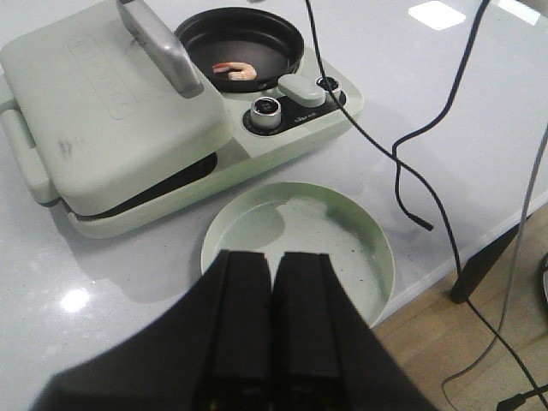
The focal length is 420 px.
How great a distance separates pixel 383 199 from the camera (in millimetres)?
480

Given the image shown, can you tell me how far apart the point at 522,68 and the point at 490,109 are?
136 millimetres

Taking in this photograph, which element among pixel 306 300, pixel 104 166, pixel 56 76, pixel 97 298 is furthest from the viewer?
pixel 56 76

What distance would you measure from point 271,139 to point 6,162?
30.6 centimetres

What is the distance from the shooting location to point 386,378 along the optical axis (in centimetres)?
7.0

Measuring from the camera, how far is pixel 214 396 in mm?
72

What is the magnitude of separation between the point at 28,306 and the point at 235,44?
1.291 ft

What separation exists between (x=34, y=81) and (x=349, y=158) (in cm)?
35.0

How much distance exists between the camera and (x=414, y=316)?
3.916ft

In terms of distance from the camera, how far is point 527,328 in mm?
1191

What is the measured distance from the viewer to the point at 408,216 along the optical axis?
0.466m

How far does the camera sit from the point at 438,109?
58.6cm

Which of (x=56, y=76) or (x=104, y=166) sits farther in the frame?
(x=56, y=76)

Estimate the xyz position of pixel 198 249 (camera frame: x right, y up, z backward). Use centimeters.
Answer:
(-7.7, -6.4, -42.4)

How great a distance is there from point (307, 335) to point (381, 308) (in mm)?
320

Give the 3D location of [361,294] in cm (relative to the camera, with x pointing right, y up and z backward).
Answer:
(8.2, -10.2, -39.8)

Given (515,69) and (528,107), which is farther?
(515,69)

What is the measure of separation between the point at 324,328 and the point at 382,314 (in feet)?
1.033

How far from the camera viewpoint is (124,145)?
36.1 centimetres

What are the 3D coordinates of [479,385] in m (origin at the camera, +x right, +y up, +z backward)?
(0.527, -0.512, -1.087)

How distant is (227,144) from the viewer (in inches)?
17.25

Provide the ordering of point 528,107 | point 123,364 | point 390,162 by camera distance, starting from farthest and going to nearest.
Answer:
1. point 528,107
2. point 390,162
3. point 123,364

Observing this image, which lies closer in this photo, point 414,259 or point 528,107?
point 414,259
